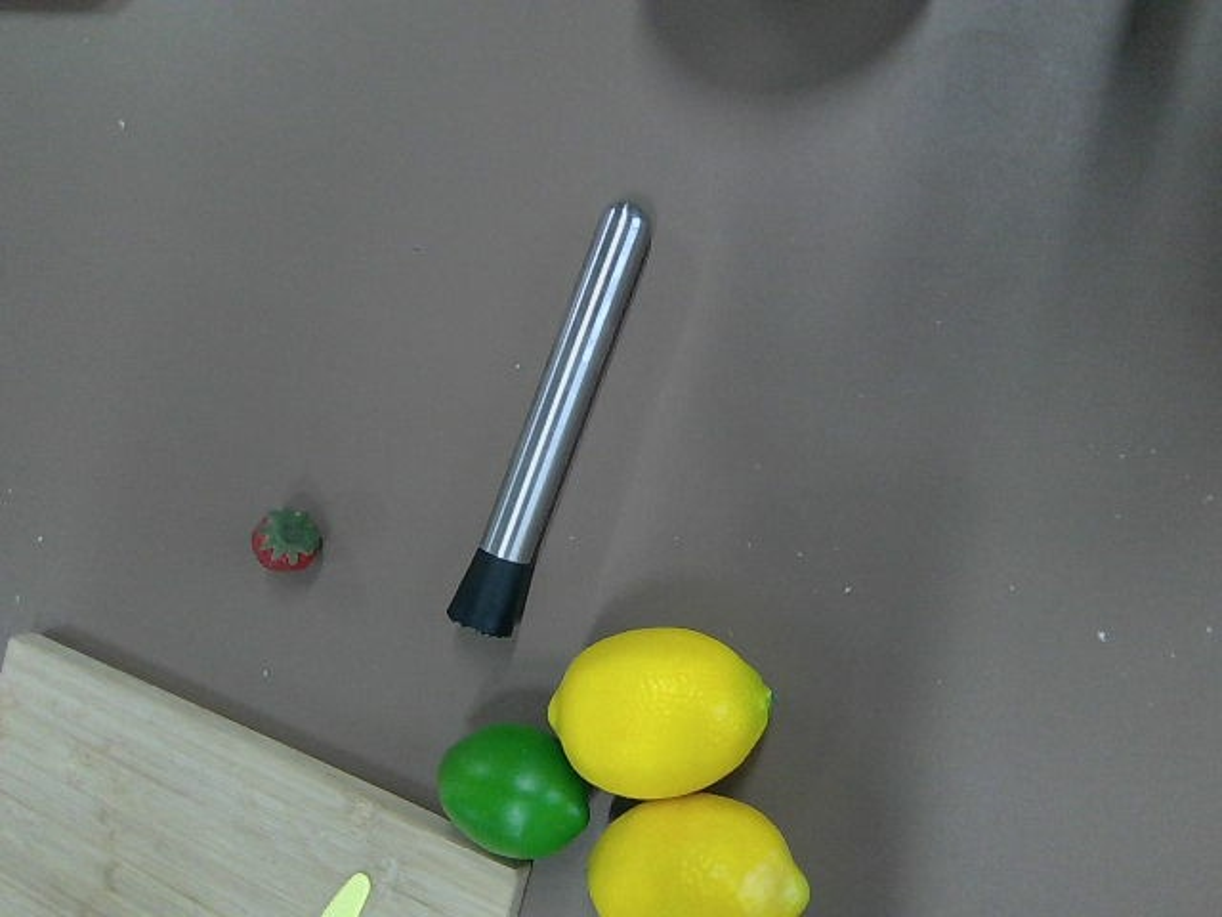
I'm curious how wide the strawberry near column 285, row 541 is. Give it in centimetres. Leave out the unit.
3.3
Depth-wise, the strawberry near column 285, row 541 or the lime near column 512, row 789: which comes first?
lime
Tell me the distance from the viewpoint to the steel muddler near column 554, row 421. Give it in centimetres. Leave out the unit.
40.2
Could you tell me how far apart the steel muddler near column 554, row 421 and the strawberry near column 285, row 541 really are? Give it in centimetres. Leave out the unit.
15.1
